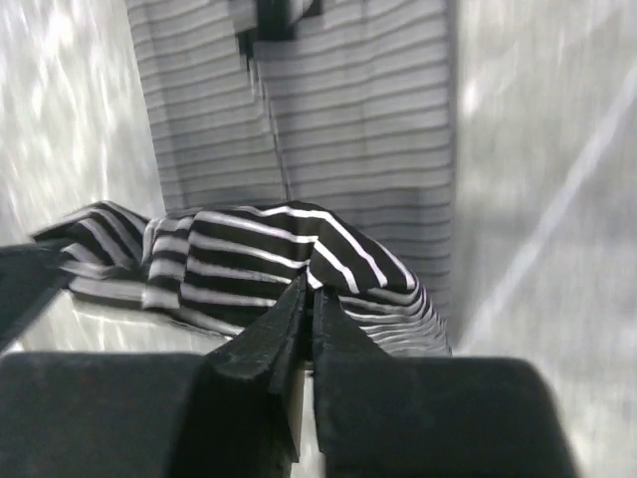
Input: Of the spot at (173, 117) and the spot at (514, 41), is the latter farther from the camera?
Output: no
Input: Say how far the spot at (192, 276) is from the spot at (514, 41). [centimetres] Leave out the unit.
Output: 18.0
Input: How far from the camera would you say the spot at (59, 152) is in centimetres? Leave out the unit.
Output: 31.8
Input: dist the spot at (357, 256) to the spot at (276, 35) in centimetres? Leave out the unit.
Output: 13.9
